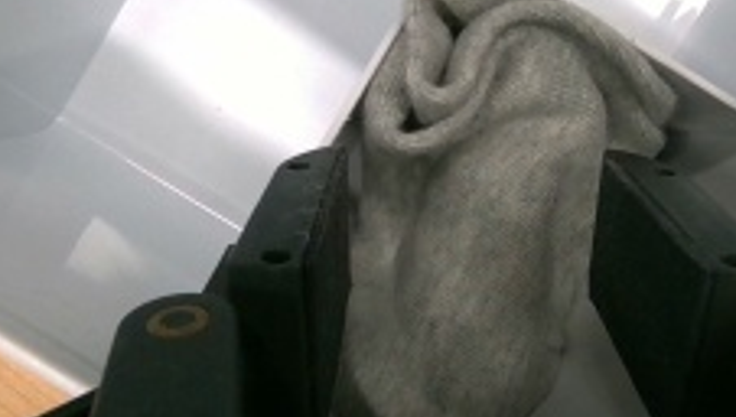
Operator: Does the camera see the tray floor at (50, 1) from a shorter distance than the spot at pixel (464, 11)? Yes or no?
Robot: No.
